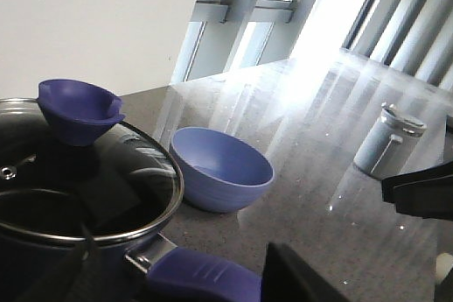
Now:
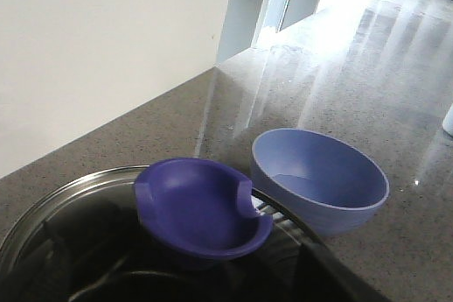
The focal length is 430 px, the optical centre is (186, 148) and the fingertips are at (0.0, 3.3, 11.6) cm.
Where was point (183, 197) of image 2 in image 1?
[73, 101]
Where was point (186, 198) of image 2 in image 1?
[77, 103]
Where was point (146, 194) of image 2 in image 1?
[46, 89]
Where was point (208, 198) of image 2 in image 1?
[90, 105]
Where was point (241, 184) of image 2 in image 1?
[114, 101]
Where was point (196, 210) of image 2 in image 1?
[79, 109]
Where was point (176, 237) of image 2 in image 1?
[60, 111]
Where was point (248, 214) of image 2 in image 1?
[109, 112]
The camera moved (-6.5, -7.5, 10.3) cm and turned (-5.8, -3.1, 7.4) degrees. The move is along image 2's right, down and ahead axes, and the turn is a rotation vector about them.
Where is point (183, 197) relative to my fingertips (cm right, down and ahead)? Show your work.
In image 1: (73, 101)
Lens distortion: small
Without the rotation = (73, 101) rotated by (5.8, 3.1, -7.4) degrees = (88, 71)
Disparity in y = 71 - 197 = -126 px
Pixels from centre = 71 - 148 = -77 px
Depth = (focal length × move down - pixels from centre × move ahead) / disparity = (430 × (-7.5) - (-77) × 10.3) / (-126) = (-3225 - (-793.1)) / (-126) = -2431.9 / (-126) = 19.3 cm
Right of the camera = (x - centre x) × depth / focal length = (183 - 186) × 19.3 / 430 = -0.1 cm
Down from the camera = (y - centre y) × depth / focal length = (197 - 148) × 19.3 / 430 = 2.2 cm
From the fingertips = (right, down, depth) - fingertips = (-0.1, 2.2, 19.3) - (0.0, 3.3, 11.6) = (-0.1, -1.1, 7.7) cm
Would closing now pinch that exact spot? no
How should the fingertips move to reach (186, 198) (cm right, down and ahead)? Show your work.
In image 1: (77, 103)
Lens distortion: small
Without the rotation = (77, 103) rotated by (5.8, 3.1, -7.4) degrees = (92, 72)
Disparity in y = 72 - 198 = -126 px
Pixels from centre = 72 - 148 = -76 px
Depth = (focal length × move down - pixels from centre × move ahead) / disparity = (430 × (-7.5) - (-76) × 10.3) / (-126) = (-3225 - (-782.8)) / (-126) = -2442.2 / (-126) = 19.4 cm
Right of the camera = (x - centre x) × depth / focal length = (186 - 186) × 19.4 / 430 = 0.0 cm
Down from the camera = (y - centre y) × depth / focal length = (198 - 148) × 19.4 / 430 = 2.3 cm
From the fingertips = (right, down, depth) - fingertips = (0.0, 2.3, 19.4) - (0.0, 3.3, 11.6) = (0.0, -1.0, 7.8) cm
Would closing now pinch that exact spot? no
